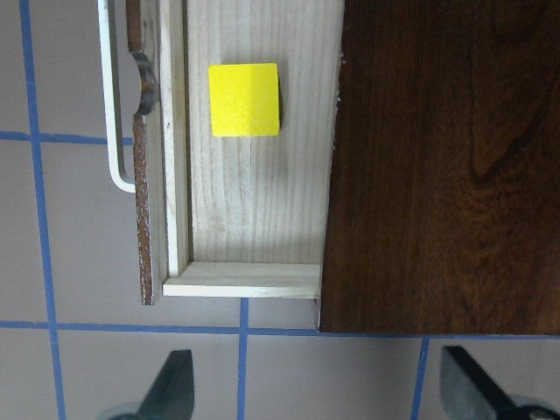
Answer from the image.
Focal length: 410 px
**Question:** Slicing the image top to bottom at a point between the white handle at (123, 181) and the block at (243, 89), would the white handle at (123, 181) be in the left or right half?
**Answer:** left

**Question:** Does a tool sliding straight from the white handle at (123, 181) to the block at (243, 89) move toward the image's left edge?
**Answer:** no

